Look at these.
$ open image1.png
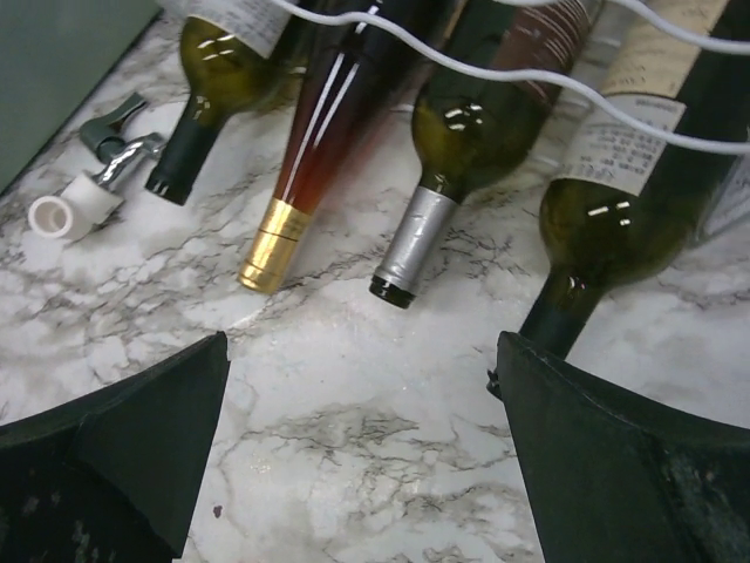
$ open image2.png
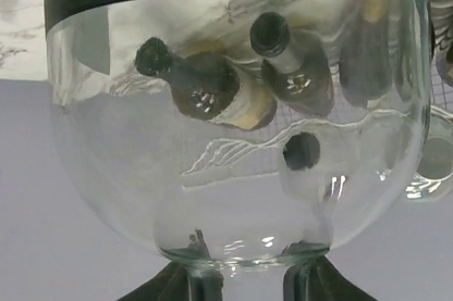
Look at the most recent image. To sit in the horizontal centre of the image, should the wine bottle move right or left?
left
